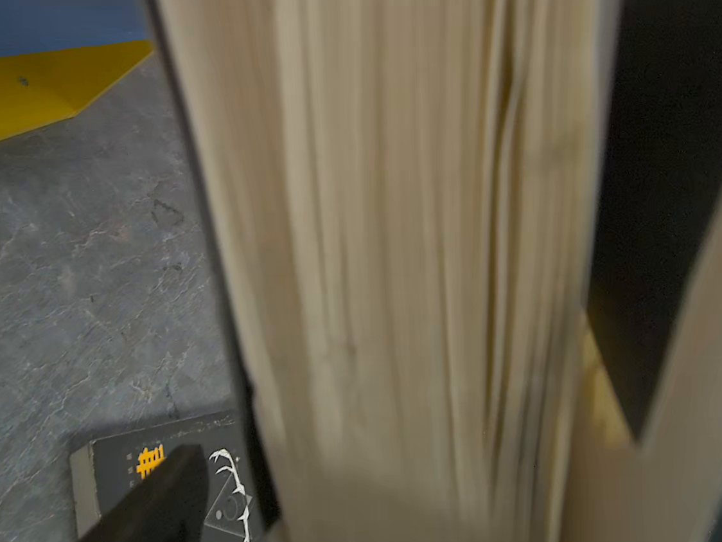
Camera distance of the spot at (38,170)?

14.5 inches

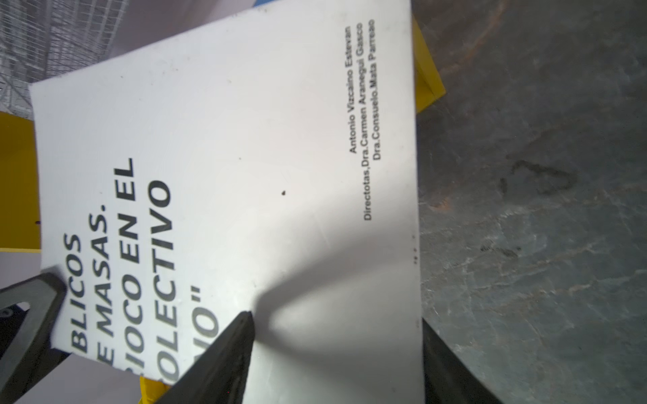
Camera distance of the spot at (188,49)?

3.8 inches

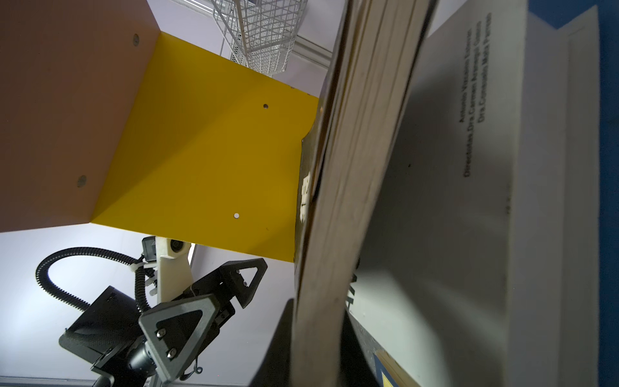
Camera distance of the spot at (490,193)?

3.0 inches

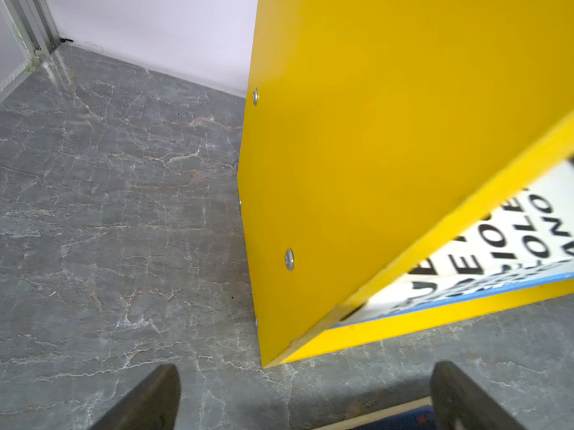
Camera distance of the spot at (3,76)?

14.8 inches

